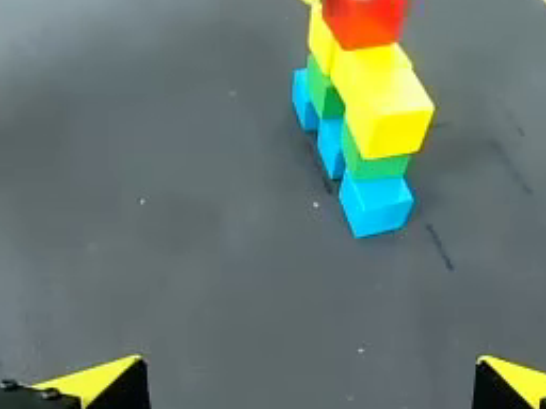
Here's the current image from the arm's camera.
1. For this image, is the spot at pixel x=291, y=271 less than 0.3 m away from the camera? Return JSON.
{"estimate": true}
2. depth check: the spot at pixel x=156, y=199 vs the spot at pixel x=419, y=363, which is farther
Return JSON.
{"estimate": "spot at pixel x=156, y=199"}
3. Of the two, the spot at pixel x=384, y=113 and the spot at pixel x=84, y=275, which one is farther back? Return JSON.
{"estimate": "spot at pixel x=84, y=275"}
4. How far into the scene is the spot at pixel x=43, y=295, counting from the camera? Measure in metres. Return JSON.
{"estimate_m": 0.234}
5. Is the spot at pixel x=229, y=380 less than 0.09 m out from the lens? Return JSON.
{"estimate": false}
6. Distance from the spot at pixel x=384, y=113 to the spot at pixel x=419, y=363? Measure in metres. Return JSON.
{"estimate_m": 0.126}
